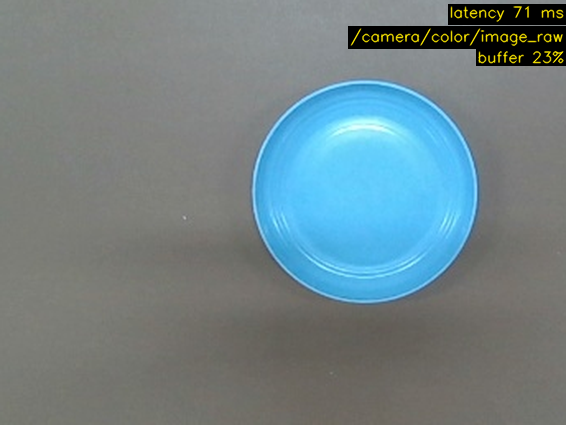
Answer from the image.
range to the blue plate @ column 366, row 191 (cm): 57.2
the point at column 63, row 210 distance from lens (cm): 61.1
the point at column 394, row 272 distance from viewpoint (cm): 57.4
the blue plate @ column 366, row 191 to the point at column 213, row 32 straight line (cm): 19.5
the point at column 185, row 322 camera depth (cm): 61.8
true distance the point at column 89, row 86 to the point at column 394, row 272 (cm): 32.1
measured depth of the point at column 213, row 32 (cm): 56.9
